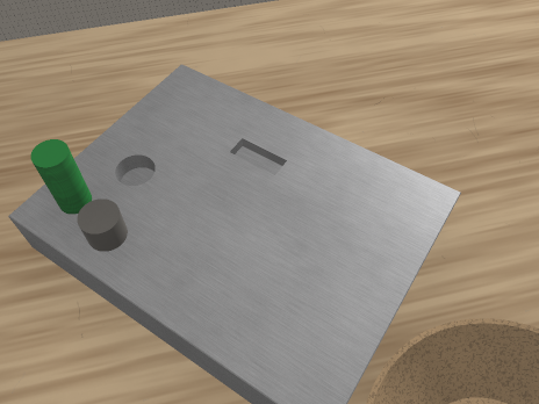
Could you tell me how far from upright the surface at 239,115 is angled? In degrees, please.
90 degrees

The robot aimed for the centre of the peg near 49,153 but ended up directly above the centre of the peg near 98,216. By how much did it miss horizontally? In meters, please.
0.030 m

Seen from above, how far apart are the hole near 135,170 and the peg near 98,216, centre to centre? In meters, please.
0.044 m

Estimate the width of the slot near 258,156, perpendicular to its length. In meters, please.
0.013 m

